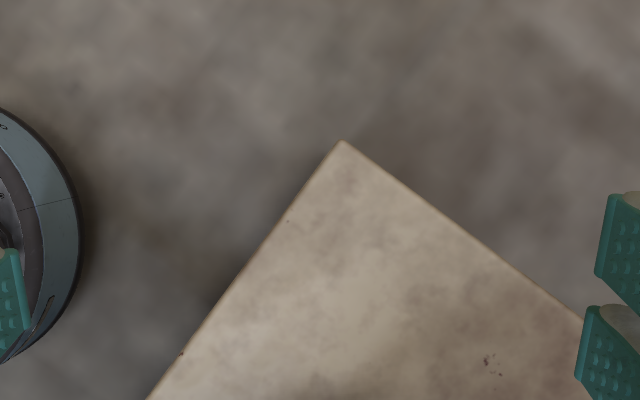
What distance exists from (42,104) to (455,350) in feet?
3.184

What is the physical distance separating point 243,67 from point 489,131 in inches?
18.80

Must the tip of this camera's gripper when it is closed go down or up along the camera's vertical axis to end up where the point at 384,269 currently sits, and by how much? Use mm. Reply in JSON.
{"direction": "down", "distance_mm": 31}

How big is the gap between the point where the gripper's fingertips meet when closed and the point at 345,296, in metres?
0.304

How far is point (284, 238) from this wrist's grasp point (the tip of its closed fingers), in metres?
0.295

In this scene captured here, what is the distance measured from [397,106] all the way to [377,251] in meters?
0.741

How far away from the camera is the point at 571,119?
1.131m

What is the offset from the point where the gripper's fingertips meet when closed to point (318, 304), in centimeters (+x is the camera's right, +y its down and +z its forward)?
(0.1, 5.6, 29.9)

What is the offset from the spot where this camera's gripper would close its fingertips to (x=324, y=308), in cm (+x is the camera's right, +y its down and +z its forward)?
(0.5, 5.9, 29.9)

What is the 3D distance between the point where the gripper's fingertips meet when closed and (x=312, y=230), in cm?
29.4

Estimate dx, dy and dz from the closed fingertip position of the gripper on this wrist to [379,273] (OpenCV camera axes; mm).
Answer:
(45, 34, 297)

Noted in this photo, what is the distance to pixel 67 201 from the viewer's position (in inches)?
40.76

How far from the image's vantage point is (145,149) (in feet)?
3.718

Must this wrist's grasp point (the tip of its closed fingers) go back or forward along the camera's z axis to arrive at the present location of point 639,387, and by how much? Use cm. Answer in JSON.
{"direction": "back", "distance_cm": 1.9}

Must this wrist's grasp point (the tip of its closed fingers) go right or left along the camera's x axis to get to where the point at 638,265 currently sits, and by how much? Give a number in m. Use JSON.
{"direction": "right", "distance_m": 0.061}

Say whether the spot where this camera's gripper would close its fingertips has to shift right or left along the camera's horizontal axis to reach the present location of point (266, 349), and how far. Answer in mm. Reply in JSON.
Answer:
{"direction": "left", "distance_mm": 36}

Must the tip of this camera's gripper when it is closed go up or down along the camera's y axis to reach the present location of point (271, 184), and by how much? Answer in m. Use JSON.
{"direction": "up", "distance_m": 0.048}

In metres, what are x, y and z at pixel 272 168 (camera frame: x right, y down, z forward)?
(-0.090, -0.060, 1.138)

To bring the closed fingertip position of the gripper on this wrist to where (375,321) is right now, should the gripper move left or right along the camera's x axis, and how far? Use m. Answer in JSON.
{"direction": "right", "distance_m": 0.042}

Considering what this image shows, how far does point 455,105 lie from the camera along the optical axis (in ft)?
3.699
